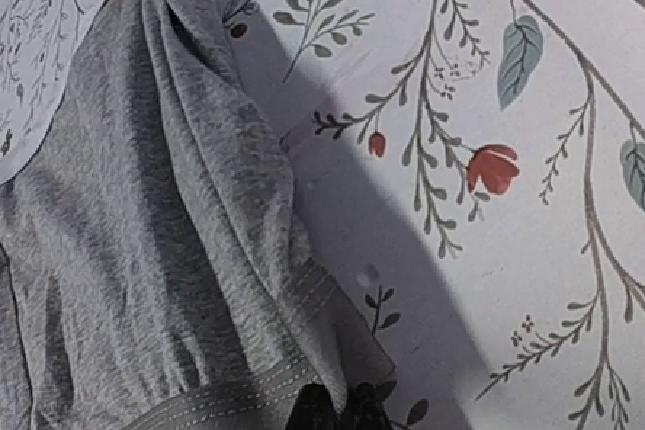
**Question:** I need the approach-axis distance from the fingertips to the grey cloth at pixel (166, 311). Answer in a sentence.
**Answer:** Ignoring sideways offset, the grey cloth at pixel (166, 311) is ahead of the fingertips along the gripper's axis by 0.032 m.

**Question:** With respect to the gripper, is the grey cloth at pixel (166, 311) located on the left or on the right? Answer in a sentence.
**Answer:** Aligning the TCP with the grey cloth at pixel (166, 311) requires a shift to the left.

